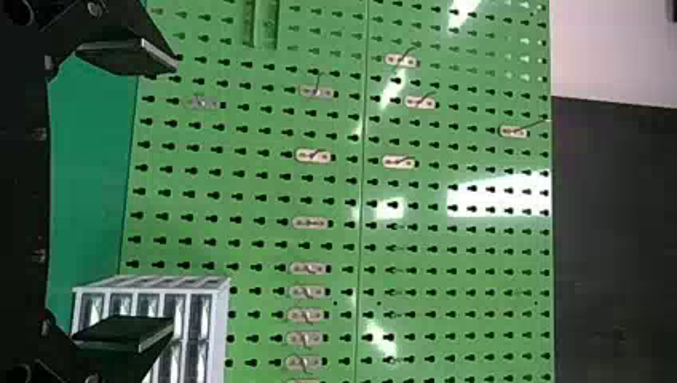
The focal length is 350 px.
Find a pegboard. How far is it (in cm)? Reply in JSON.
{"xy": [339, 171], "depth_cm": 78.3}
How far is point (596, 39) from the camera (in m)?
1.059
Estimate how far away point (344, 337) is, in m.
0.775
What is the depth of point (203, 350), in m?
0.560
